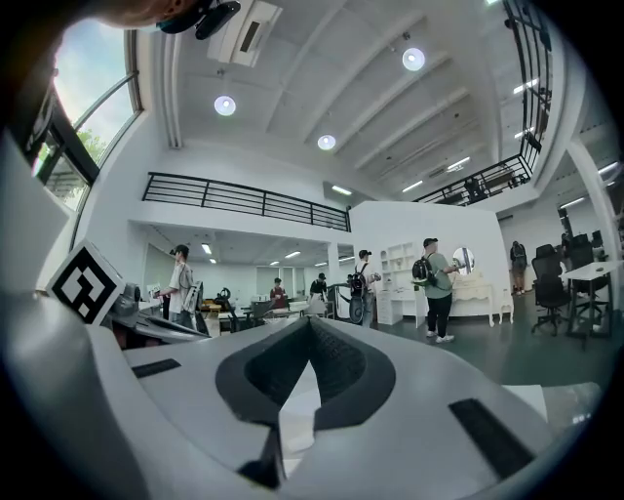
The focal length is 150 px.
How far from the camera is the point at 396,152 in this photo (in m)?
4.84

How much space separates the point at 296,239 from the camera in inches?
152.33

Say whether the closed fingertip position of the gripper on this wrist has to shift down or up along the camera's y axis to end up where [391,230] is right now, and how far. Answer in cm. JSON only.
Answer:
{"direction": "up", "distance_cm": 47.7}

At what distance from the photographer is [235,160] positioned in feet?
11.51

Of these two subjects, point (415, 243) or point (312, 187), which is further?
point (312, 187)

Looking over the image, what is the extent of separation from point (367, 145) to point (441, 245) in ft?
14.87

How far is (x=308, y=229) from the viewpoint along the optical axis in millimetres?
3982

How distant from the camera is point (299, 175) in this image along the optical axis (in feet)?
14.86

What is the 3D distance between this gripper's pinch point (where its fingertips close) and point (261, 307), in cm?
523.8

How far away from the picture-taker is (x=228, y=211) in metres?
2.97

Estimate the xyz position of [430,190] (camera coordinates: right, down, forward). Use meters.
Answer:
(5.829, -2.780, 5.882)

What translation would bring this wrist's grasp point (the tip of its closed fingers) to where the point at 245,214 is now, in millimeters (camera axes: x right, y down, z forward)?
(-1535, -804, 3052)

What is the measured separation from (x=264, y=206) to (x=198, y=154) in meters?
2.40

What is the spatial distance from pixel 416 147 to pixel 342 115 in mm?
3224

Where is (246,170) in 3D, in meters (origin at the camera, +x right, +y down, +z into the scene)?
(-1.848, -2.136, 3.631)

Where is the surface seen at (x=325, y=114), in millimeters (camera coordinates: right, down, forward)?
(396, -4170, 3711)

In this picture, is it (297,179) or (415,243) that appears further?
(297,179)

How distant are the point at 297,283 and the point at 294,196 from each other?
5116mm

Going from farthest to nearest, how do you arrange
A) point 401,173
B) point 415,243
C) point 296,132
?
point 401,173 > point 296,132 > point 415,243

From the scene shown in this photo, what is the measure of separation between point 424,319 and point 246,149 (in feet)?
21.00

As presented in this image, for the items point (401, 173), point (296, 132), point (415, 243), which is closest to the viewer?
point (415, 243)

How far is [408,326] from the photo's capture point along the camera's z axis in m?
2.54

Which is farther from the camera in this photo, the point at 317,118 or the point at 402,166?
the point at 402,166

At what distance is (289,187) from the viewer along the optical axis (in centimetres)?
425.6

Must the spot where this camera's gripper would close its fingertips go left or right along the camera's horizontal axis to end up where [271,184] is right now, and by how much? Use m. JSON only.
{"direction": "left", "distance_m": 1.174}

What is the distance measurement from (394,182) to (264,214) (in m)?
6.50

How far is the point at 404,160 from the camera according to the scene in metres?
5.08
